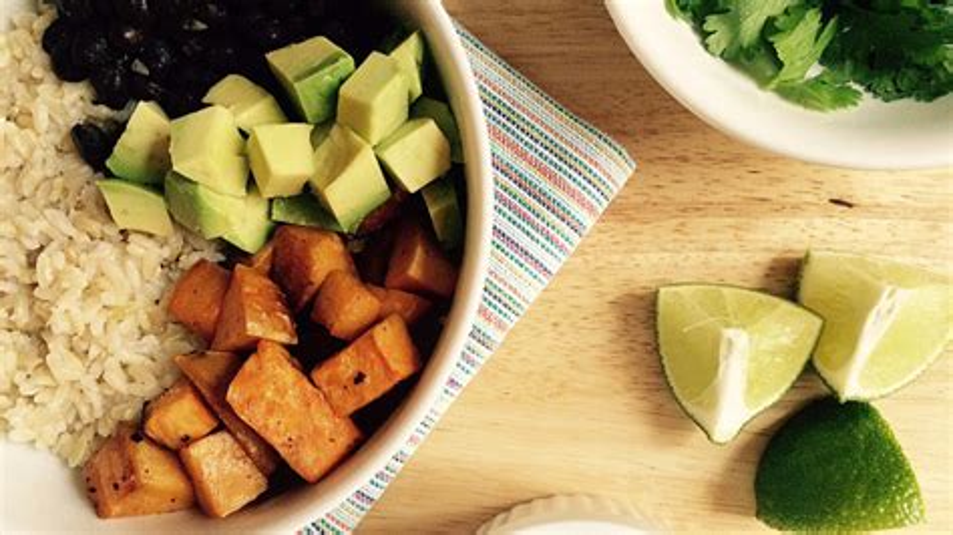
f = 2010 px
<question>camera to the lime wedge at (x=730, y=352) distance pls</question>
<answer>Approx. 57.4 centimetres</answer>
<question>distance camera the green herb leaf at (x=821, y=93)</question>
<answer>Approx. 54.6 centimetres</answer>
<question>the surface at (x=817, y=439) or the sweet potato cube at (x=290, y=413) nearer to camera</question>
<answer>The sweet potato cube at (x=290, y=413)</answer>
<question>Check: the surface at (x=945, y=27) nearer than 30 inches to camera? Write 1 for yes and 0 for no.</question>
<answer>1</answer>
